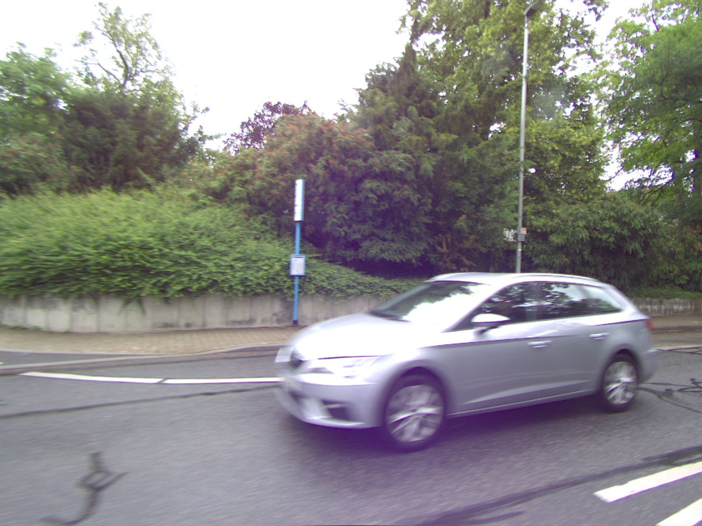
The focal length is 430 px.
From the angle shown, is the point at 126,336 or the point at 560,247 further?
the point at 560,247

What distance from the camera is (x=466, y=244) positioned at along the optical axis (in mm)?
12184

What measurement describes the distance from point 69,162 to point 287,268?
23.6 feet

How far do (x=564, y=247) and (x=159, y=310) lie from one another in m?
11.7

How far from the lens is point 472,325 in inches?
158

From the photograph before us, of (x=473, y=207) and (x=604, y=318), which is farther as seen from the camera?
(x=473, y=207)

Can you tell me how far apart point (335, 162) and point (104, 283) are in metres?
5.49

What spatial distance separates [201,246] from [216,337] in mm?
2210

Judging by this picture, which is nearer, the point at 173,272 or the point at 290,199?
the point at 173,272

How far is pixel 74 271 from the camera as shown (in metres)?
8.48

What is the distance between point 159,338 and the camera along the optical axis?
8098 millimetres

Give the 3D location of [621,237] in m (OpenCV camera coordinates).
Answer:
(8.92, -0.80, 14.09)

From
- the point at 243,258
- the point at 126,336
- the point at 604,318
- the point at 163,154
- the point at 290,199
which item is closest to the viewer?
the point at 604,318

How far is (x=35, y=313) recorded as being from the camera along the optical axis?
8674 mm

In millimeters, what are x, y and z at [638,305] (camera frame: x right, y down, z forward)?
(3337, 477, 4971)

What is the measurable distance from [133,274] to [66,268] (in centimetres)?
118

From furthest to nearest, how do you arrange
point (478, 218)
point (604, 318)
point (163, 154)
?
point (163, 154) → point (478, 218) → point (604, 318)

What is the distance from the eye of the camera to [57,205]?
9406 mm

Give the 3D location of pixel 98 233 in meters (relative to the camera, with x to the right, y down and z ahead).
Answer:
(-4.93, -0.56, 8.50)

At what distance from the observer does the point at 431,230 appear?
1275 centimetres

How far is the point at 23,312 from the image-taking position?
874 centimetres

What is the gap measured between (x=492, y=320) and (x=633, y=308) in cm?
207

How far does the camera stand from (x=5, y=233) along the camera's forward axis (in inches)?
359
